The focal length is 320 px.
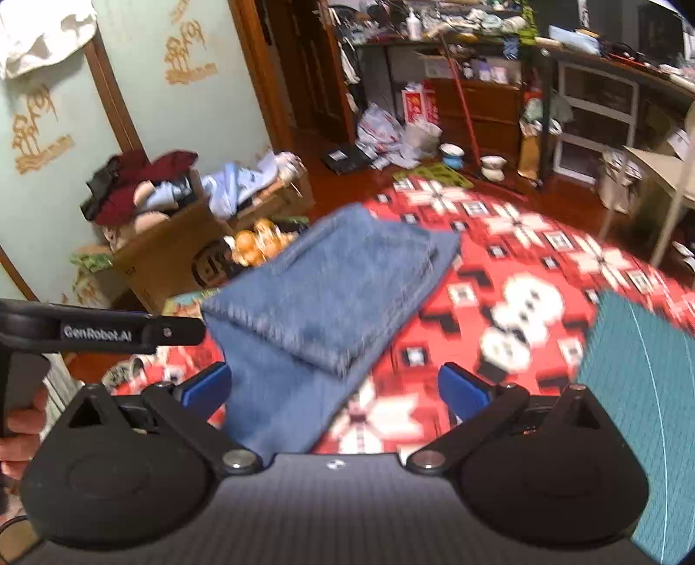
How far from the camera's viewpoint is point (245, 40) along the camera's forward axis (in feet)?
4.126

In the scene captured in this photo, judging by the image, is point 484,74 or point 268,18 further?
point 268,18

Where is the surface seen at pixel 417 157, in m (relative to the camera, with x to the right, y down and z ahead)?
(0.458, -0.725, 1.672)

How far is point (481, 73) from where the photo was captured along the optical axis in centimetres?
123.1

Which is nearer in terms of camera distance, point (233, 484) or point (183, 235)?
point (233, 484)

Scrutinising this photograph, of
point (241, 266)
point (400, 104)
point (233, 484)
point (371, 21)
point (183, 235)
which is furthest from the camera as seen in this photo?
point (400, 104)

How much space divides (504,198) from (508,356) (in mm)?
1296

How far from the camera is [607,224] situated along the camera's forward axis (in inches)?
40.93

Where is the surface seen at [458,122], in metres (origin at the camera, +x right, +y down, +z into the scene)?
(0.645, -0.858, 1.446)

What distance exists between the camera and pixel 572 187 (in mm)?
1275

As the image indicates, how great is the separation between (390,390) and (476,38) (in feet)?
5.272

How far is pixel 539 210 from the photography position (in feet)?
3.899

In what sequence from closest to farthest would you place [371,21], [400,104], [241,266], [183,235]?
[241,266], [183,235], [371,21], [400,104]

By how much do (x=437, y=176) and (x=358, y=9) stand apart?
4.209 feet

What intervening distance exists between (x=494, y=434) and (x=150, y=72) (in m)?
1.659

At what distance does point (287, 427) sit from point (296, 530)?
201 millimetres

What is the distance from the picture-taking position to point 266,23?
1955 mm

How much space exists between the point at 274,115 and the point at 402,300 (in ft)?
5.153

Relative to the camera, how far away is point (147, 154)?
121.0cm

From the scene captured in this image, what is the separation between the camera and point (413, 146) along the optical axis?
5.388 ft

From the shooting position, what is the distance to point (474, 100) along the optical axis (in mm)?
1302

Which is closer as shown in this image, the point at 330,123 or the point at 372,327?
the point at 372,327

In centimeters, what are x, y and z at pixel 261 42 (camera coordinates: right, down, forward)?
(-37.7, -123.5, 125.9)
